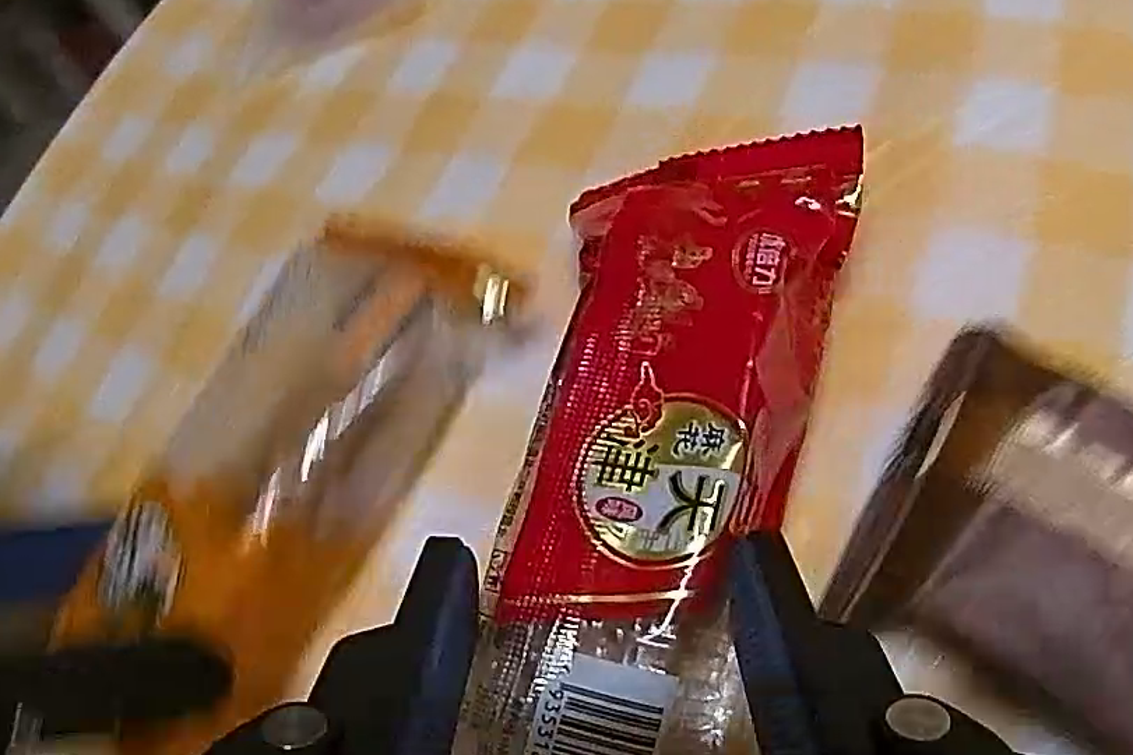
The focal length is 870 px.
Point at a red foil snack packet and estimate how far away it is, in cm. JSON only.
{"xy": [665, 440], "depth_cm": 12.7}
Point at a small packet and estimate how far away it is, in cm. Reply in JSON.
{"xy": [308, 434], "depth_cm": 14.6}
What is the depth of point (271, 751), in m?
0.073
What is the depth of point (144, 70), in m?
0.278
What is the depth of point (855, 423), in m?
0.136
